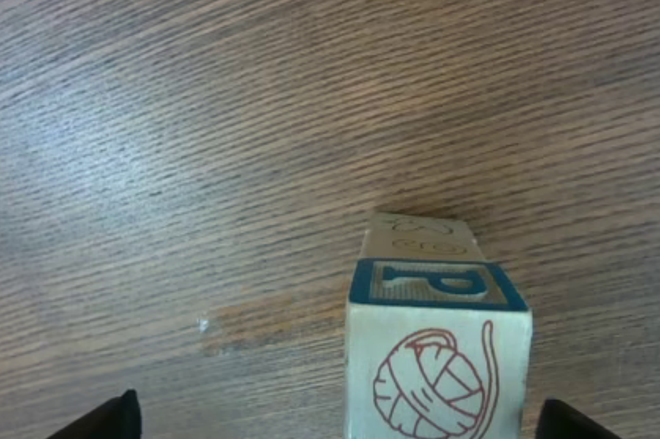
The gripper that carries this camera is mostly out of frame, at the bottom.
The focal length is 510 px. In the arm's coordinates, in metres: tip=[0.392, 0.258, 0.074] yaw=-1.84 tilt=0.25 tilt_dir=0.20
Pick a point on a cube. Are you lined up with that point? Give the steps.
Cube: at (438, 315)
Going straight down, the gripper lands at: (335, 423)
Offset right in the image ≈ 0.017 m
Offset up in the image ≈ 0.024 m
Image right, in the arm's axes = (cos(yaw), sin(yaw)) = (cos(-1.84), sin(-1.84)) = (-0.266, -0.964)
Image up, in the arm's axes = (-sin(yaw), cos(yaw)) = (0.964, -0.266)
Move = offset right · image right + offset up · image up = 0.017 · (-0.266, -0.964) + 0.024 · (0.964, -0.266) = (0.019, -0.023) m
Goal = tip + move = (0.392, 0.258) + (0.019, -0.023) = (0.411, 0.235) m
Length of the move = √(0.019² + (-0.023)²) = 0.030 m
Lined up (within 0.02 m)? 0.030 ≥ 0.02, so no
